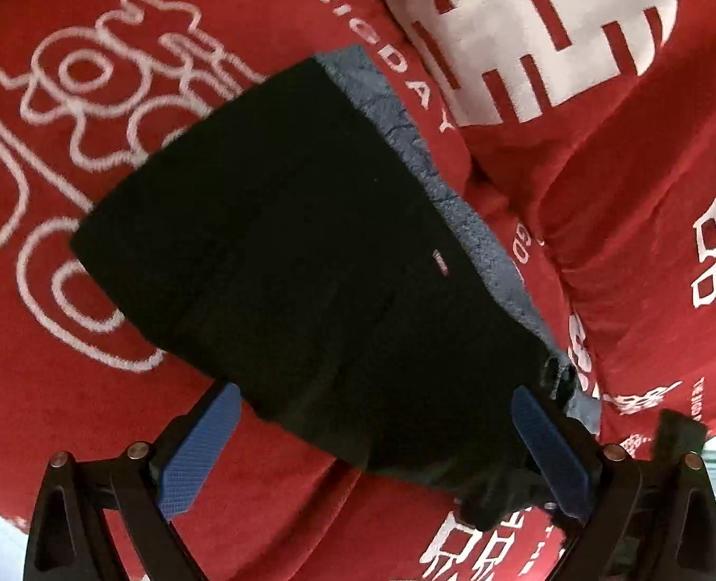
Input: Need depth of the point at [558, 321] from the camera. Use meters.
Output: 0.397 m
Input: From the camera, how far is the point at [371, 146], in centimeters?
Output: 15.7 cm
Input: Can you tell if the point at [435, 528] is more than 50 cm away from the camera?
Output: no
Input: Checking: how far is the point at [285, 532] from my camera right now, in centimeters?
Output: 15.3 cm
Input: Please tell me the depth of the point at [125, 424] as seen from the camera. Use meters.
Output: 0.102 m
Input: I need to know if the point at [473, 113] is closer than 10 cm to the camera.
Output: no
